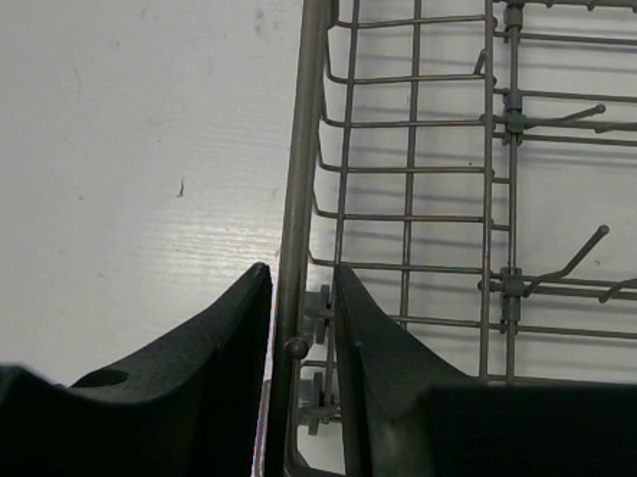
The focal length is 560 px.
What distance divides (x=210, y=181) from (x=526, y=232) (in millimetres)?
211

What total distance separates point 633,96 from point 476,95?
0.104 metres

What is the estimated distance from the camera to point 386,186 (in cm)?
37.2

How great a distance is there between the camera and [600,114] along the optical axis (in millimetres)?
372

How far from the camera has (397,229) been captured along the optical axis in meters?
0.367

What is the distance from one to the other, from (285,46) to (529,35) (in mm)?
171

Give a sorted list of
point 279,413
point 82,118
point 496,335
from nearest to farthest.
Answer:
point 279,413
point 496,335
point 82,118

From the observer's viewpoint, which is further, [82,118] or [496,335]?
[82,118]

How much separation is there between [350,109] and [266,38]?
8.3 centimetres

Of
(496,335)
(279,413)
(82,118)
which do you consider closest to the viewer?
(279,413)

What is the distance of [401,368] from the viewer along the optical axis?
0.080 meters

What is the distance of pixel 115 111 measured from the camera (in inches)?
15.49

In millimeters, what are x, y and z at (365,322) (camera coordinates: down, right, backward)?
(15, 9, -104)

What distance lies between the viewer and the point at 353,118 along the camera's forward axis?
1.253ft

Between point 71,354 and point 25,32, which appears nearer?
point 71,354

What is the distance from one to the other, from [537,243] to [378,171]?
111 mm

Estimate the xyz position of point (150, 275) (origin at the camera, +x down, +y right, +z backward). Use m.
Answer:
(0.024, -0.111, -0.373)

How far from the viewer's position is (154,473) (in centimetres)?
6.2

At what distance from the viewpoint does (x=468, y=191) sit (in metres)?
0.367

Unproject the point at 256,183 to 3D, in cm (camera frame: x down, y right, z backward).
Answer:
(-3.8, -4.2, -38.0)

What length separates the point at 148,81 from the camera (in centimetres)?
39.6

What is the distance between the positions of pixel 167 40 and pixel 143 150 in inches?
3.30
